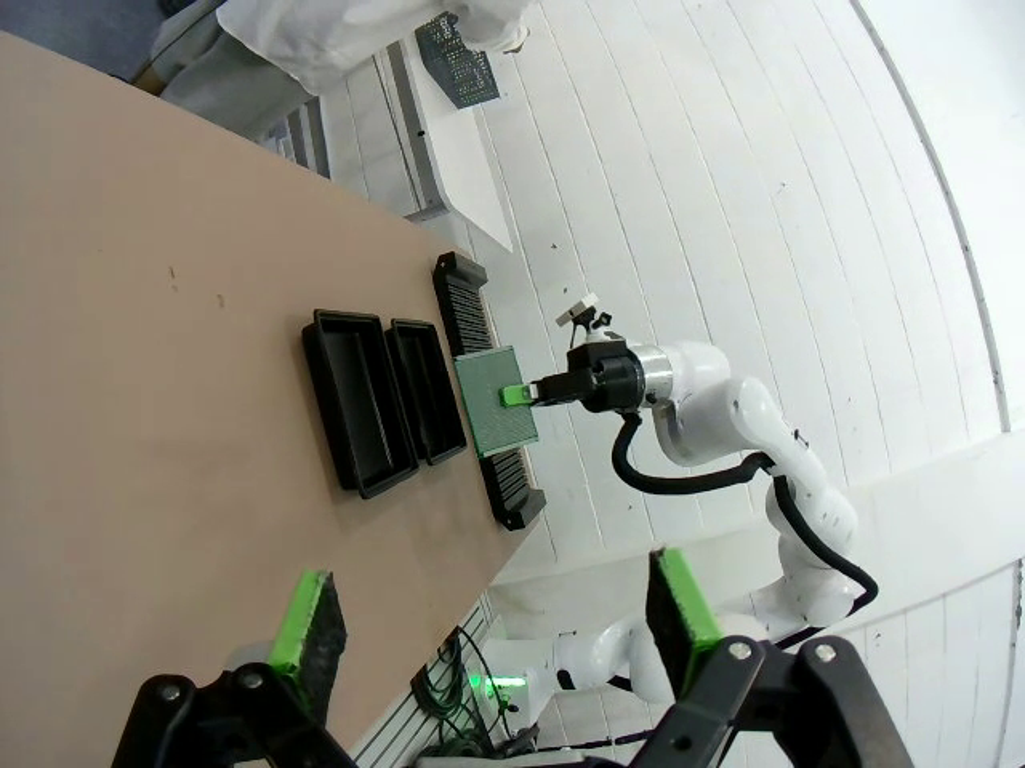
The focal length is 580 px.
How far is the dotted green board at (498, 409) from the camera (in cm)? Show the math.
Real size ≈ 11.6 cm
Opposite edges: (483, 352), (509, 449)
Apparent size = √((509 - 483)² + (449 - 352)²) = 100 px
Depth = focal length × real size / apparent size = 580 × 11.6 / 100 = 67.3 cm
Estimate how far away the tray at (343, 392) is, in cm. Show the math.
Real size ≈ 19.0 cm
Opposite edges: (336, 312), (382, 490)
Apparent size = √((382 - 336)² + (490 - 312)²) = 184 px
Depth = focal length × real size / apparent size = 580 × 19.0 / 184 = 59.9 cm
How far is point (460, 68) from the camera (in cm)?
141.6
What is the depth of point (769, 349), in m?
1.950
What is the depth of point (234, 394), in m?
0.434
